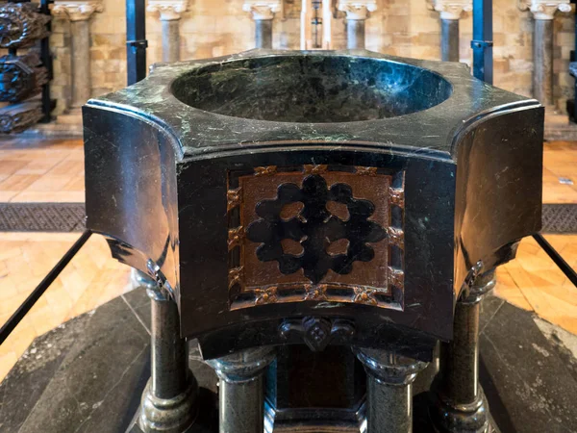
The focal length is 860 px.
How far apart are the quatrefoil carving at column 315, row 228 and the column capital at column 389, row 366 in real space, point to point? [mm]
408 mm
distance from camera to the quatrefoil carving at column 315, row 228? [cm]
176.2 cm
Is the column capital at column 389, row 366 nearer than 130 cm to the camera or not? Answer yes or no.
no
